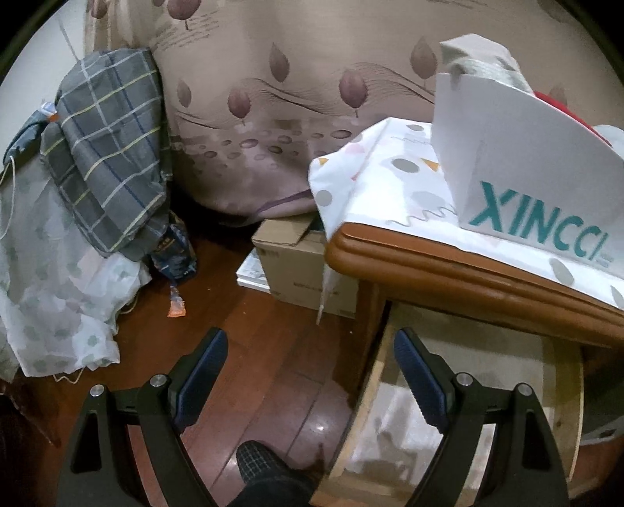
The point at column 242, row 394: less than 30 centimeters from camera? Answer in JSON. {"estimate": false}
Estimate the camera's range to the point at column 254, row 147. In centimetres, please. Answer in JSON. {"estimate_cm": 56}
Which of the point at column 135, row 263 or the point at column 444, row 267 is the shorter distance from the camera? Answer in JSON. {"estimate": "point at column 444, row 267"}
